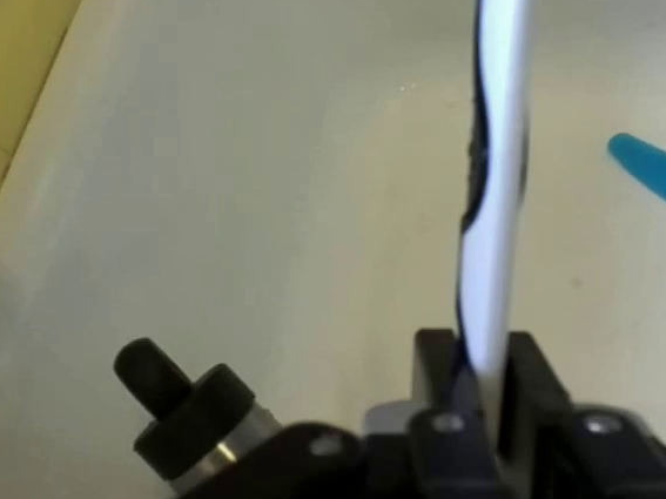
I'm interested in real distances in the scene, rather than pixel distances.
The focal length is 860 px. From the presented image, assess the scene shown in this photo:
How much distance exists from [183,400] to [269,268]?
0.538 ft

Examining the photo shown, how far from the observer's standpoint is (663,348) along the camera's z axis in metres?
0.354

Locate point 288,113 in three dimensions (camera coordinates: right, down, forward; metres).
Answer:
(-0.022, -0.065, 0.415)

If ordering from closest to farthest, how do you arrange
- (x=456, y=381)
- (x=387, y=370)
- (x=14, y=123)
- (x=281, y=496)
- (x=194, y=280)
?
(x=281, y=496) < (x=456, y=381) < (x=14, y=123) < (x=194, y=280) < (x=387, y=370)

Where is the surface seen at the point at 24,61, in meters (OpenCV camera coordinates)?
(-0.110, -0.067, 0.309)

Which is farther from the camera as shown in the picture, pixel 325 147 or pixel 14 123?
pixel 325 147

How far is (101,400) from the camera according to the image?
303mm

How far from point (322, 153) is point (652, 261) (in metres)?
0.164

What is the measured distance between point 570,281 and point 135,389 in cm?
21.7

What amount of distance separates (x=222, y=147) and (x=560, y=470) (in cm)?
27.2

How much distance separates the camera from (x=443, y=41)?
0.444 meters

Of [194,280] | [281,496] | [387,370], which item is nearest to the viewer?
[281,496]

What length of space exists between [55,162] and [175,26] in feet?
0.273

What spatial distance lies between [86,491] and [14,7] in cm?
17.5

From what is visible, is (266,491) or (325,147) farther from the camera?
(325,147)

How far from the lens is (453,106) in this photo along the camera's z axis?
17.55 inches

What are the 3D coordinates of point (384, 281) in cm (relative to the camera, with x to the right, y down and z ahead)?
(2.4, 1.5, 41.0)

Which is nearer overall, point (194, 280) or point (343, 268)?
point (194, 280)

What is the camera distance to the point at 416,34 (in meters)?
0.446

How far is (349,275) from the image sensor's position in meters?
0.416

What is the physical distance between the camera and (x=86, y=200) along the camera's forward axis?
0.303 meters

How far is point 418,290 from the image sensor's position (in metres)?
0.402

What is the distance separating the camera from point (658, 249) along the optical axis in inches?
14.82
